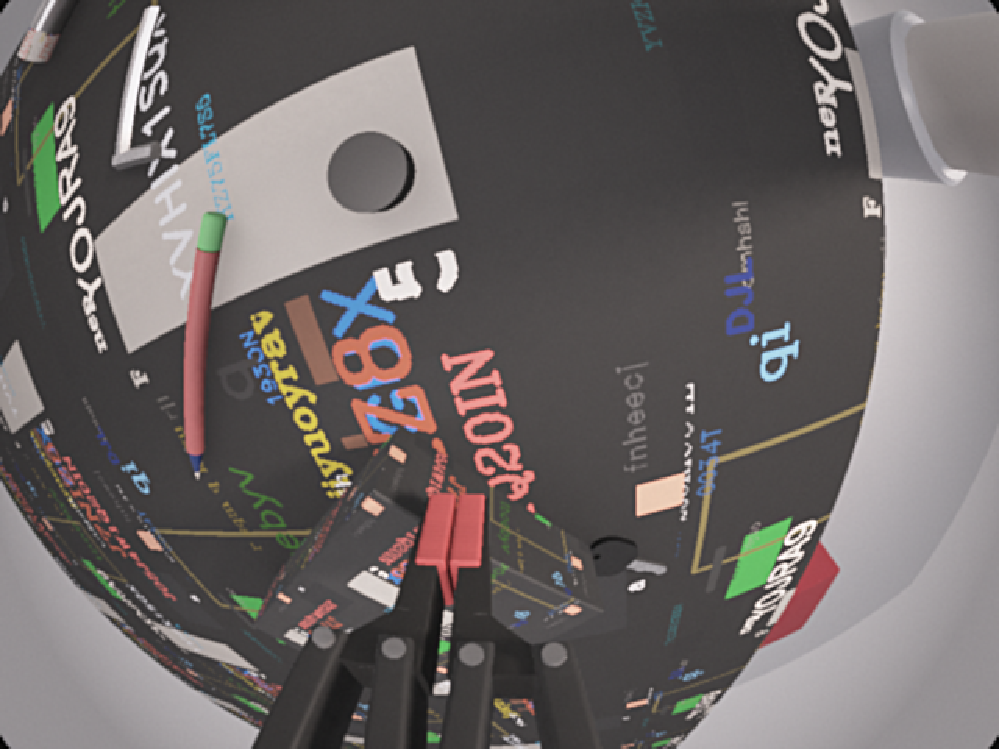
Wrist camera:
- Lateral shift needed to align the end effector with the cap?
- Left: 25 mm
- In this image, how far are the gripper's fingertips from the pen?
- 118 mm
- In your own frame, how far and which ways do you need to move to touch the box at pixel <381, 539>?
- Left: 27 mm / down: 13 mm / forward: 1 mm
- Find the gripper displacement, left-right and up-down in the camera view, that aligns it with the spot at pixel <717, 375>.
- Right: 95 mm / up: 27 mm
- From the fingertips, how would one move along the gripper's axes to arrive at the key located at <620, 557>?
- Right: 71 mm / down: 69 mm / forward: 37 mm
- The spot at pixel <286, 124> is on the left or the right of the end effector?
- Left
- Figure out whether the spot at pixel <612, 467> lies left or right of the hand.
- Right
